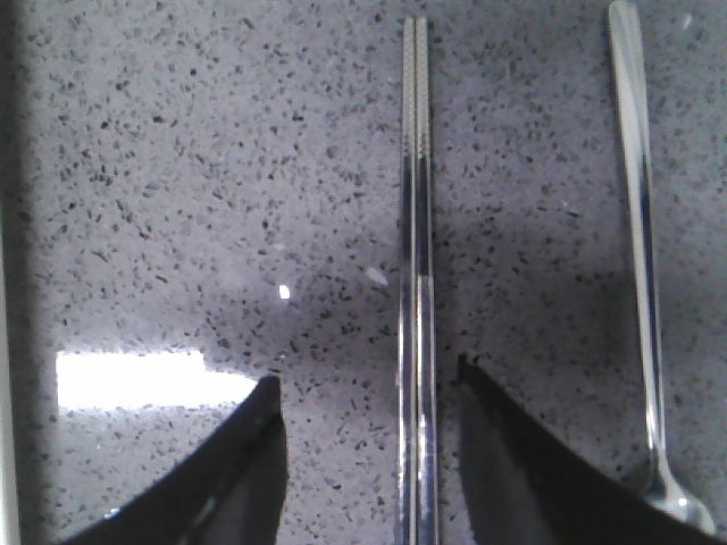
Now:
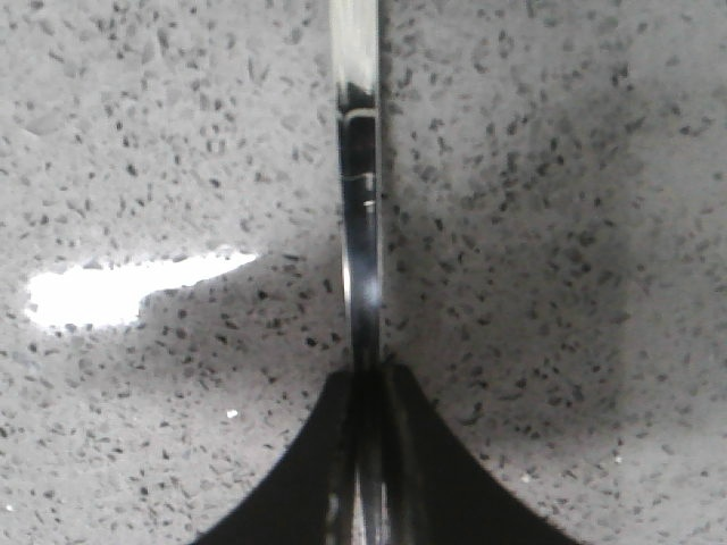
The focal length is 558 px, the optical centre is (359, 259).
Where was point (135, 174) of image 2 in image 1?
[479, 149]
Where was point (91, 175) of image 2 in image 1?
[450, 147]
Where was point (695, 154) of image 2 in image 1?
out of view
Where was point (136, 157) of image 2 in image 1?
[482, 138]
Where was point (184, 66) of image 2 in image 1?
[524, 83]
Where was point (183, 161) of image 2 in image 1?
[512, 143]
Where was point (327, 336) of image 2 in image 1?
[592, 274]
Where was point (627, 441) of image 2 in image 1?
out of view
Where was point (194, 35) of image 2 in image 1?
[533, 65]
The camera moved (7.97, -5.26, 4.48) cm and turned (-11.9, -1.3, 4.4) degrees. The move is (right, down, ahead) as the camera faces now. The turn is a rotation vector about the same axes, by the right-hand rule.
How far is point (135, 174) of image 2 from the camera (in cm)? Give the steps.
In image 1: (479, 149)
Lens distortion: small
Corrected for the turn = (479, 149) rotated by (11.9, 1.3, -4.4) degrees = (487, 10)
Disparity in x = 487 - 135 = 352 px
Pixels from centre = 487 - 359 = 128 px
Depth = (focal length × move right - pixels from centre × move ahead) / disparity = (558 × 7.97 - 128 × 4.48) / 352 = (4447.26 - 573.44) / 352 = 3873.82 / 352 = 11.0 cm
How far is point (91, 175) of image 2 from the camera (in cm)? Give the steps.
In image 1: (450, 147)
Lens distortion: small
Corrected for the turn = (450, 147) rotated by (11.9, 1.3, -4.4) degrees = (456, 11)
Disparity in x = 456 - 91 = 365 px
Pixels from centre = 456 - 359 = 97 px
Depth = (focal length × move right - pixels from centre × move ahead) / disparity = (558 × 7.97 - 97 × 4.48) / 365 = (4447.26 - 434.56) / 365 = 4012.7 / 365 = 11.0 cm
